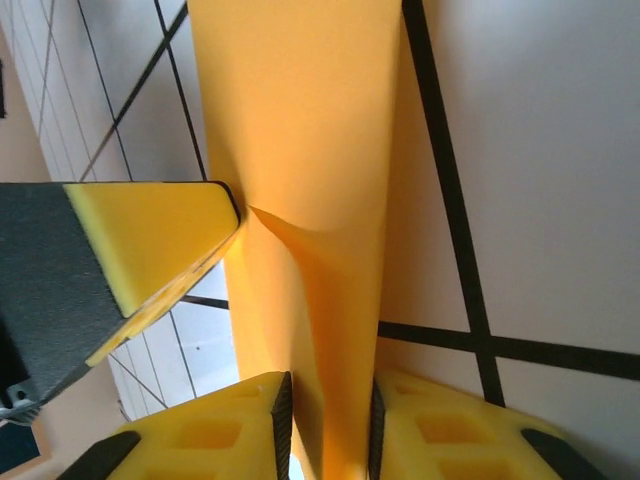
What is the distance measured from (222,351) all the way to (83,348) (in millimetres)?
83

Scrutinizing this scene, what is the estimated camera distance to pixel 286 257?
0.101m

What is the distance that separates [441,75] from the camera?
63 mm

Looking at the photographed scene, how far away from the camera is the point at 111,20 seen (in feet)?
0.589

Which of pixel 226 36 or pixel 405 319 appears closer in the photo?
pixel 405 319

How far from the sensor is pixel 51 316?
0.099 meters

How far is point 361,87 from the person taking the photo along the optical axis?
73mm

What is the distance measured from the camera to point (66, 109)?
32.1cm

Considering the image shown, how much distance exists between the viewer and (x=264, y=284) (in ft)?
0.381

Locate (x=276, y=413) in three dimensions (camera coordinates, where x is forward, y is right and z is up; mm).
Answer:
(72, -8, -31)

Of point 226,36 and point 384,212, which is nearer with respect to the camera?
point 384,212

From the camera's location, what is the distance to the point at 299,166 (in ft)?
0.302

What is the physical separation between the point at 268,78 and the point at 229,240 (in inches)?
1.87

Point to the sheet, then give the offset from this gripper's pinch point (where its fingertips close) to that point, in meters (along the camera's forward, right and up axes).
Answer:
[300,130], offset (-0.004, -0.006, 0.060)

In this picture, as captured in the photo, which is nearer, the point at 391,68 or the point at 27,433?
the point at 391,68

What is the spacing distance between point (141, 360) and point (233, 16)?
333 millimetres

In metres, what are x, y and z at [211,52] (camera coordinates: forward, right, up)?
(0.114, -0.031, 0.056)

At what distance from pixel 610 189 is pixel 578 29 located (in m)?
0.020
